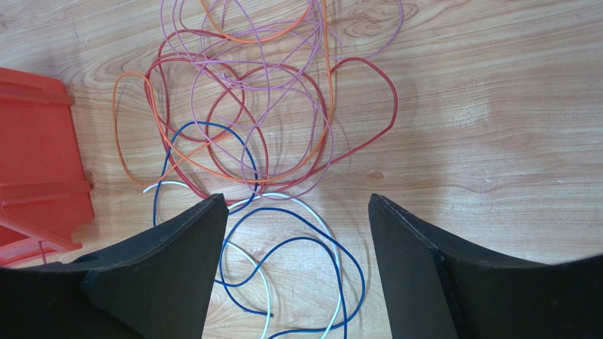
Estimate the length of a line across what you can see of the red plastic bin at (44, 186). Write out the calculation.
Physical span ≈ 16.7 cm
Edge pixels: (46, 77), (46, 253)
Span in pixels = 253 - 77 = 176 px
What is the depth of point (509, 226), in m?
0.172
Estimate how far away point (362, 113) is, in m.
0.200
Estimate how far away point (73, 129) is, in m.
0.303
